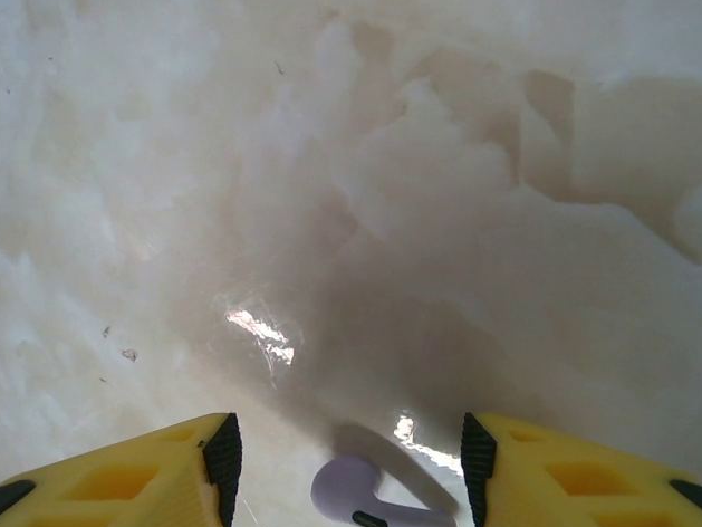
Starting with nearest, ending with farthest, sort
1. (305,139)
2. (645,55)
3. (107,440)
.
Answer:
(645,55) → (305,139) → (107,440)

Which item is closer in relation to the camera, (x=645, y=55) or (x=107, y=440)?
(x=645, y=55)

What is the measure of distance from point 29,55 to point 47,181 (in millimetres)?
33

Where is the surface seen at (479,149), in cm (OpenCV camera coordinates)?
(2.5, -2.3, 8.7)

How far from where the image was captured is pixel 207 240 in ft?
0.357

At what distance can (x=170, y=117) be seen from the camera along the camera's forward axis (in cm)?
10.7

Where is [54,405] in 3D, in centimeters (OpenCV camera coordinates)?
(-9.2, 4.4, 13.4)

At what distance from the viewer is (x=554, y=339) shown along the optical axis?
0.088 m

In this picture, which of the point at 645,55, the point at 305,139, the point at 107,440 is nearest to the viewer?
the point at 645,55

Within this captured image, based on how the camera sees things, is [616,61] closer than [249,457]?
Yes

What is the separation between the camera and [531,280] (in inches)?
3.44

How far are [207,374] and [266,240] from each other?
4.0 cm

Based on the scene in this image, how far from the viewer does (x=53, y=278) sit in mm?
127

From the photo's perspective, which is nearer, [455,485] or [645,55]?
[645,55]

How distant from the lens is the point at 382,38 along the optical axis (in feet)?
0.294

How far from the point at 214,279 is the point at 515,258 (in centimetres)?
7.1

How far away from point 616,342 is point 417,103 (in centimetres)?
6.1

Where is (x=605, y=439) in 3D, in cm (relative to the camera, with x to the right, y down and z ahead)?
(5.1, 3.5, 8.7)

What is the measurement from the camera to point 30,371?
0.135m

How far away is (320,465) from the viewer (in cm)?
10.8

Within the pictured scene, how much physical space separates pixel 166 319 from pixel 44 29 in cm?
8.3

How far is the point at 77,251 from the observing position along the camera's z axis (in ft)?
0.401
